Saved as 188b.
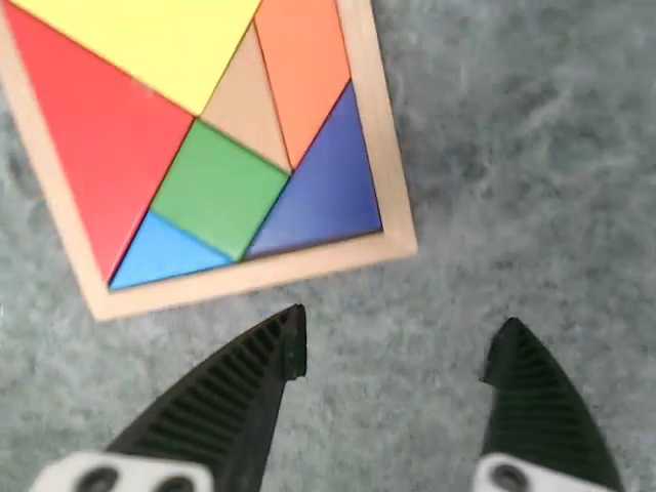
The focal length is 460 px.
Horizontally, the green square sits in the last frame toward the left.
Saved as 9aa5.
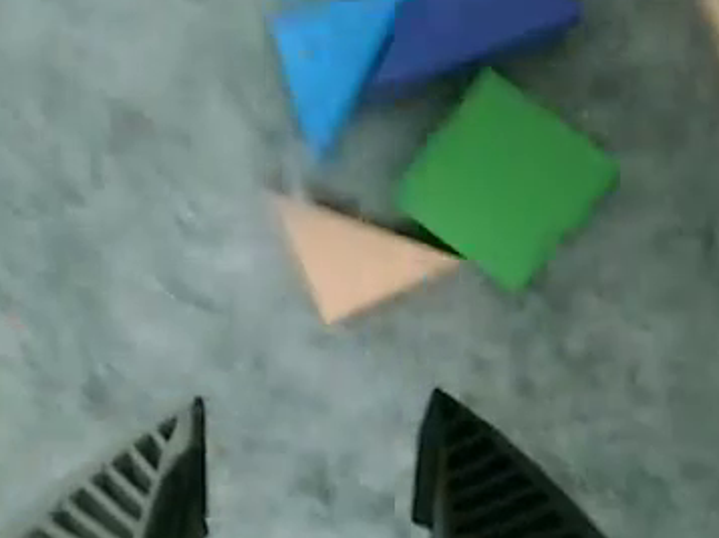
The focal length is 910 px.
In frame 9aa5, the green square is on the right.
